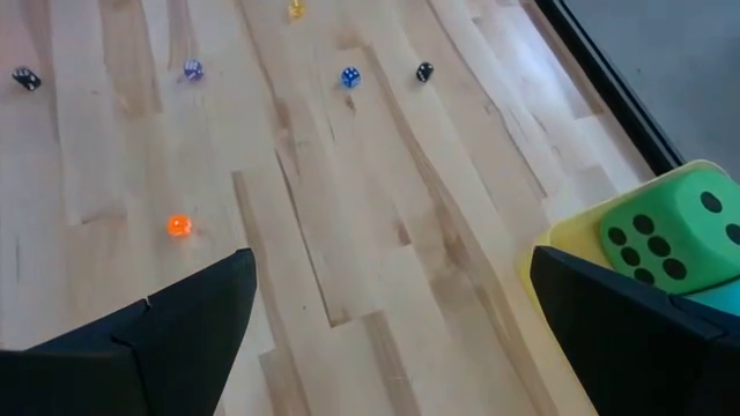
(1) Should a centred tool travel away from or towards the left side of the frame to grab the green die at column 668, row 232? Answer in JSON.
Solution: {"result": "away from"}
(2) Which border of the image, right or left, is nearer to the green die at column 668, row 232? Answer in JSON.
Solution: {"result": "right"}
